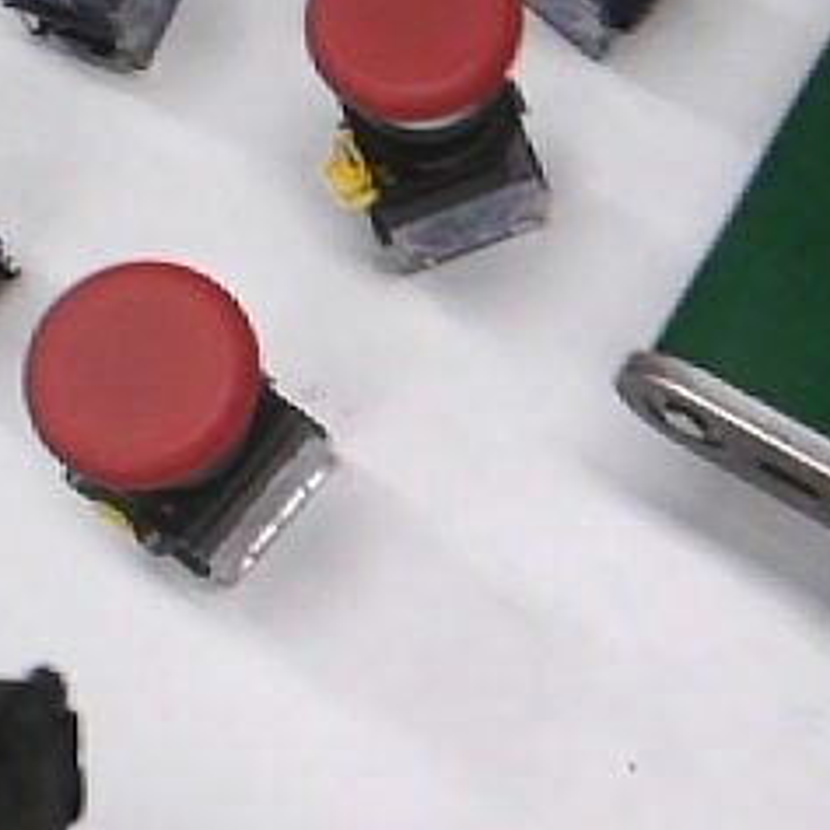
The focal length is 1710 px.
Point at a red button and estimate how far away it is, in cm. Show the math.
Location: (148, 355)
Edge pixels: (26, 376), (260, 376)
Size in the image = 260 - 26 = 234 px
Actual size: about 3.8 cm
Distance from the camera = focal length * actual size / size in the image = 1710 * 3.8 / 234 = 27.8 cm
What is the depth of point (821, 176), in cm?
29.2
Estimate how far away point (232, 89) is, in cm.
37.7
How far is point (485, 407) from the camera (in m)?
0.352
